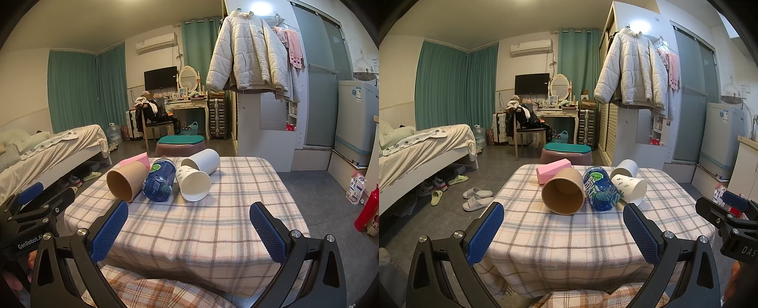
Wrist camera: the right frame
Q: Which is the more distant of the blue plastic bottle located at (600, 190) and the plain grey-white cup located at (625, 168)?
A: The plain grey-white cup.
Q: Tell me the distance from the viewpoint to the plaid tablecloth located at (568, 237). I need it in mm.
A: 242 mm.
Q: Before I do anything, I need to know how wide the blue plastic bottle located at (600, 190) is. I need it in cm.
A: 6.1 cm.
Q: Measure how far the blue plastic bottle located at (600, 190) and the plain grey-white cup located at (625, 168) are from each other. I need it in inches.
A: 5.1 in.
